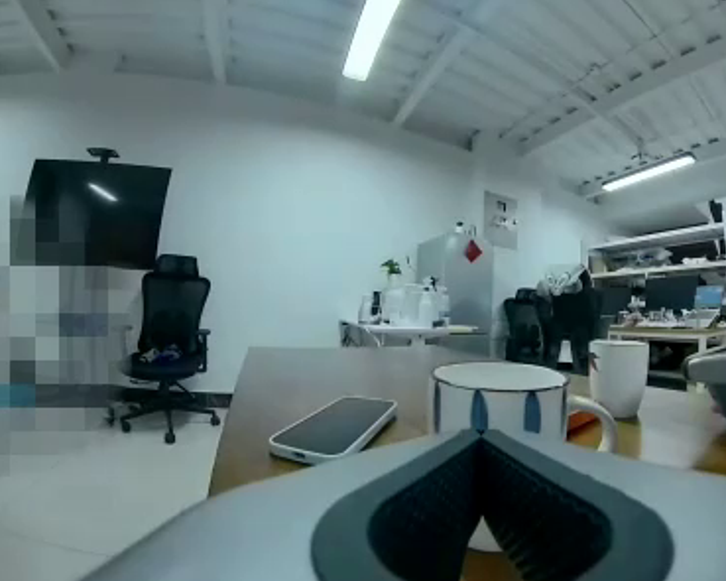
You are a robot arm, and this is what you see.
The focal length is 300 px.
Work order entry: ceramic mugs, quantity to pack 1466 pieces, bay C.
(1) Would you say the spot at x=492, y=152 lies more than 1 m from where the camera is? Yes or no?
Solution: Yes
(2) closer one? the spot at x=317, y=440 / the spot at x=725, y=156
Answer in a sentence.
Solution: That's the spot at x=317, y=440.
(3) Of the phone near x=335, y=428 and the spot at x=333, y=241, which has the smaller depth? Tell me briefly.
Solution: the phone near x=335, y=428
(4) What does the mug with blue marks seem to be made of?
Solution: It seems to be made of glazed ceramic.
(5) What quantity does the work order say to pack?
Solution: 1466 pieces
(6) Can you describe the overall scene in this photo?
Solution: The photo shows an indoor workspace with white walls and long ceiling lights, seen from just behind a gripper. A table in front holds a phone and mugs, and further back there are office chairs, a dark wall-mounted screen and cluttered shelves. Part of the left side is blurred into blocks.
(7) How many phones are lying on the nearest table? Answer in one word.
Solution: One
